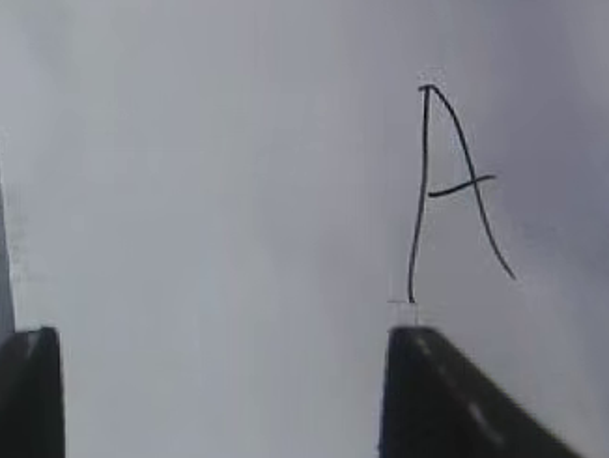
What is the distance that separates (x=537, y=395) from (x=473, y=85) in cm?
16.7

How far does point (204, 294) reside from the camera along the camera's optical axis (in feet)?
1.45

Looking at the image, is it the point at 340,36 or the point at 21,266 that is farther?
the point at 340,36

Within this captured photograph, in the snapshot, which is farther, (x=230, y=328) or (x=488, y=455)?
(x=230, y=328)

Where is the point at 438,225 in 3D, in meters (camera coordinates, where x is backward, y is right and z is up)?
(-0.487, 0.068, 0.002)

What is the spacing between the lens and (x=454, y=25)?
526mm

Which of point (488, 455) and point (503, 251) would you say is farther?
point (503, 251)

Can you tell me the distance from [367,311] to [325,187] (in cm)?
6.6

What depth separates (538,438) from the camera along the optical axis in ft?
0.31

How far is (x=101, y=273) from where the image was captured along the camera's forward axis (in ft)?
1.41

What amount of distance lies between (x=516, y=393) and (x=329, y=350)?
0.315ft

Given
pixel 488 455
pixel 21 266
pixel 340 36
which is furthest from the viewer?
pixel 340 36

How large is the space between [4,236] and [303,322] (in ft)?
0.49

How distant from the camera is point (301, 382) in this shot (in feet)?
1.45

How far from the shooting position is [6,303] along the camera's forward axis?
416mm

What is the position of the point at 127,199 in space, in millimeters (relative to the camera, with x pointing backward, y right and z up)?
(-445, -86, 14)

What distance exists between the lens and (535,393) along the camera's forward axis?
477 mm

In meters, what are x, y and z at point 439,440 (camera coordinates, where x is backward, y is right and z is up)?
(-0.099, 0.014, -0.022)

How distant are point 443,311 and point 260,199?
0.349ft

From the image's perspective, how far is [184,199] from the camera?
0.45m

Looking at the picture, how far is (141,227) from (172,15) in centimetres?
12.0

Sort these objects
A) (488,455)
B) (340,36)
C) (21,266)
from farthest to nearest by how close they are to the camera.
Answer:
1. (340,36)
2. (21,266)
3. (488,455)

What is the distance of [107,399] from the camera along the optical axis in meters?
0.41
